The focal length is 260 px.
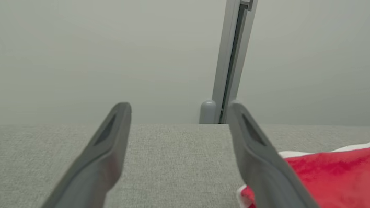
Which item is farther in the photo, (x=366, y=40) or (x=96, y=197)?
(x=366, y=40)

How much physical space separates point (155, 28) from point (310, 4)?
33.8 centimetres

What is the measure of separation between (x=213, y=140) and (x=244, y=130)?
0.230 m

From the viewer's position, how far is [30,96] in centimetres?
59.8

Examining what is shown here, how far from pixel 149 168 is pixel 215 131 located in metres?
0.110

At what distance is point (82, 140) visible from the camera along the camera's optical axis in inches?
11.96

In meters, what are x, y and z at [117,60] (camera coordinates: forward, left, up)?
(0.572, 0.153, 0.097)

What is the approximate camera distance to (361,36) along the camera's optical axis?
1.913ft

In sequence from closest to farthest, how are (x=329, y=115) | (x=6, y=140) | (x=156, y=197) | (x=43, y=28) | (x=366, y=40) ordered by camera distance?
(x=156, y=197) → (x=6, y=140) → (x=43, y=28) → (x=366, y=40) → (x=329, y=115)

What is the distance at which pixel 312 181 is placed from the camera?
0.229m

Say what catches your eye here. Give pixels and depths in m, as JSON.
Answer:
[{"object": "grey vertical post", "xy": [238, 17], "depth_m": 0.555}]

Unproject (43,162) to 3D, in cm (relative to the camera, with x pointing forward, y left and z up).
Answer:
(26.2, 14.4, -6.0)

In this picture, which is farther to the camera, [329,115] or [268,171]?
[329,115]

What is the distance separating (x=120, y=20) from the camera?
0.528 meters

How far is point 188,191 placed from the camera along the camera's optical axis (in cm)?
23.6

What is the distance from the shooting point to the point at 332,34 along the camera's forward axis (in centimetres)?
57.7

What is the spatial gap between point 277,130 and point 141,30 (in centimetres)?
34.8

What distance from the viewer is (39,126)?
332 millimetres
